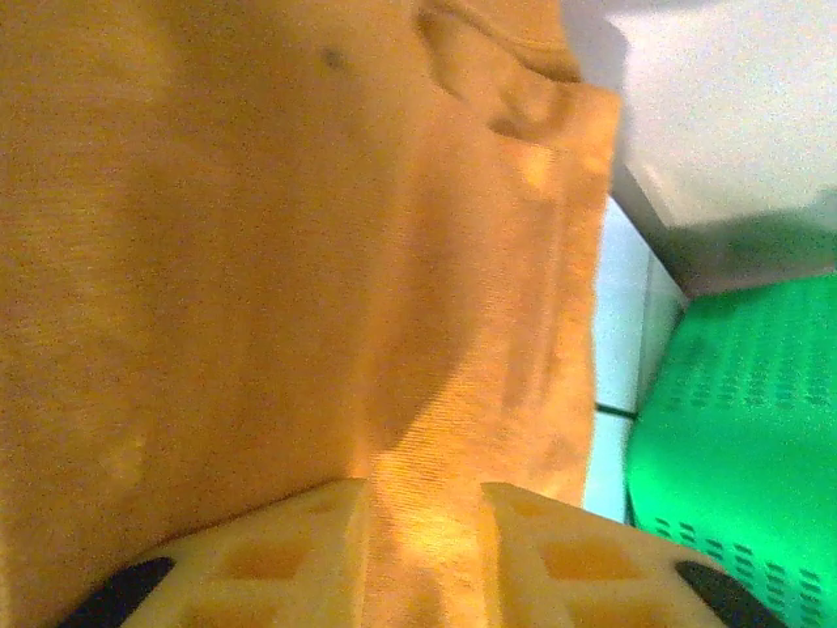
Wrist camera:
<question>How far to the left or right of where the gripper is pointing is the green basket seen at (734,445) in centimeters?</question>
<answer>Right 14.7 centimetres</answer>
<question>Tool tip moves 8 centimetres along its heading. Still short of the green basket afterwards? Answer yes or no.</question>
<answer>Yes</answer>
